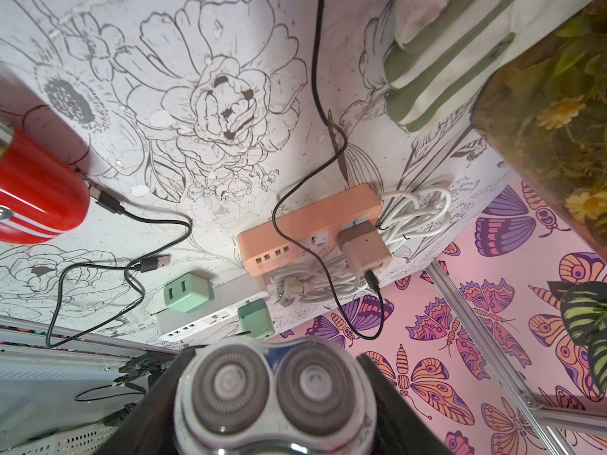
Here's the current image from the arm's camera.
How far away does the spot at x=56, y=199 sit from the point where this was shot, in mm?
119
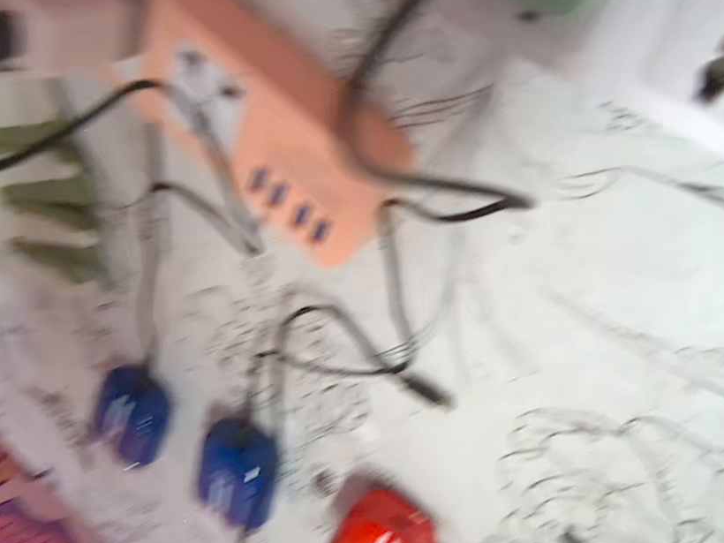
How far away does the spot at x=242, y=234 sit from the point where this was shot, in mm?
312
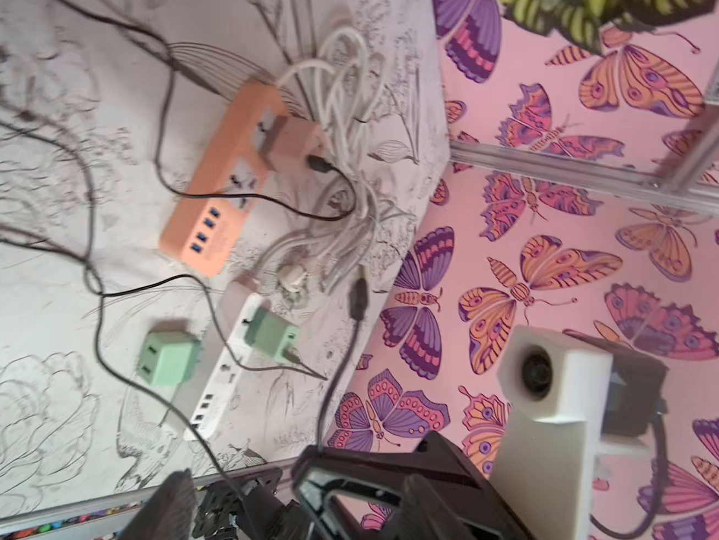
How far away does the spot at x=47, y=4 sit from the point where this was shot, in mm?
182
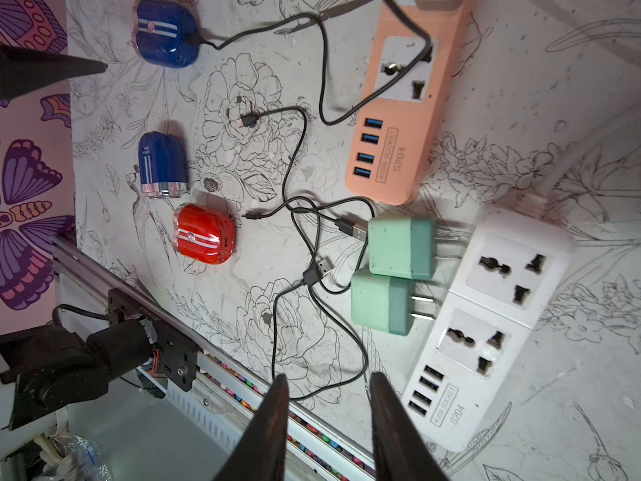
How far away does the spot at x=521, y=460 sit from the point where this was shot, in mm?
198
